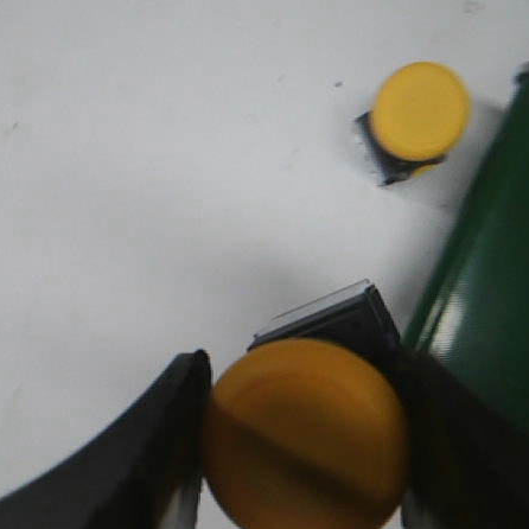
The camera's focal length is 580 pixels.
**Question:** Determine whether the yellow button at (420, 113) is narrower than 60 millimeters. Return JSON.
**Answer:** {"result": true}

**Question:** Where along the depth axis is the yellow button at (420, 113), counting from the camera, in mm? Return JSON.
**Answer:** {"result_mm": 230}

